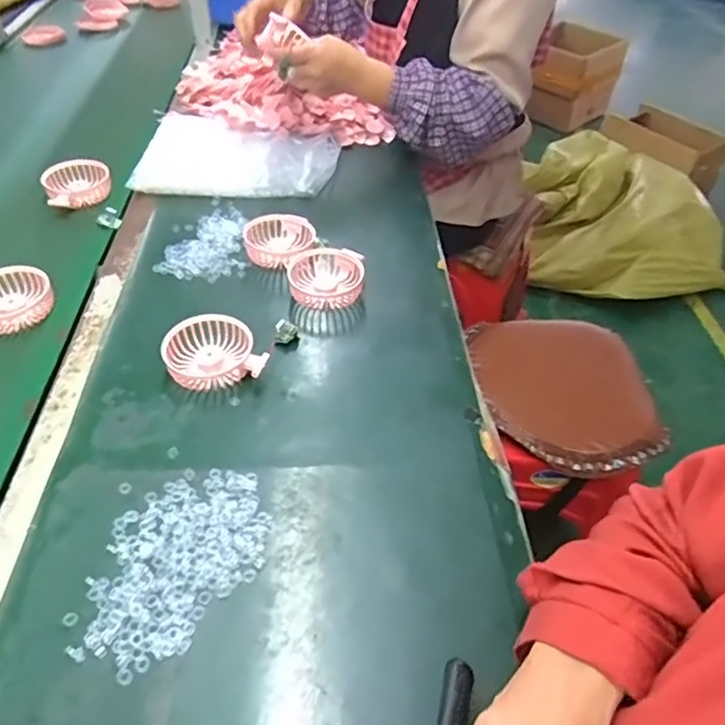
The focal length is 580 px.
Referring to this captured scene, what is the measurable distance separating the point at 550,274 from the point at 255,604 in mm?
1484

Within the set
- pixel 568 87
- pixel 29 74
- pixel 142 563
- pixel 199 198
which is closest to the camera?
pixel 142 563

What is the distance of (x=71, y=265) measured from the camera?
0.726 meters

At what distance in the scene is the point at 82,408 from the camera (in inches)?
21.98

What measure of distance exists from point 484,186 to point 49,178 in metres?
0.721

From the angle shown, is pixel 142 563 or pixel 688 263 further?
pixel 688 263

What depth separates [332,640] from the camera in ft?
1.388

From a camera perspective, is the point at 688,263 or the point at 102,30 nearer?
the point at 102,30

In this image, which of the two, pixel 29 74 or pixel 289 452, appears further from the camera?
pixel 29 74

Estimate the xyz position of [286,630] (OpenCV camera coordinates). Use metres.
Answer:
(-0.056, 0.198, 0.425)

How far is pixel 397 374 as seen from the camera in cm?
61.1

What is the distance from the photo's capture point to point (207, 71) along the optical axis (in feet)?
3.562

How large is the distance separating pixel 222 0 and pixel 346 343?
3.297 feet

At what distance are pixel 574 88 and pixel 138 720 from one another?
260.0cm

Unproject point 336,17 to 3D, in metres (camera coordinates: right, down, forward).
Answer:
(-0.047, -0.622, 1.037)

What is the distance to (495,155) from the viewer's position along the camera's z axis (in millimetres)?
1036

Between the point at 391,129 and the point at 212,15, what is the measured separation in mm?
582

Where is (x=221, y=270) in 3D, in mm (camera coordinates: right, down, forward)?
(-175, -114, 715)

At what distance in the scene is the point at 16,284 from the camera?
2.154 ft

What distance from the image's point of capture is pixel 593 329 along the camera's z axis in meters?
0.990

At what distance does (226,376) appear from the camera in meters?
0.584

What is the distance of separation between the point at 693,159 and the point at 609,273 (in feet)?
2.166

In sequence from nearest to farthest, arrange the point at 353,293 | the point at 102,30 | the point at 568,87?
the point at 353,293 → the point at 102,30 → the point at 568,87
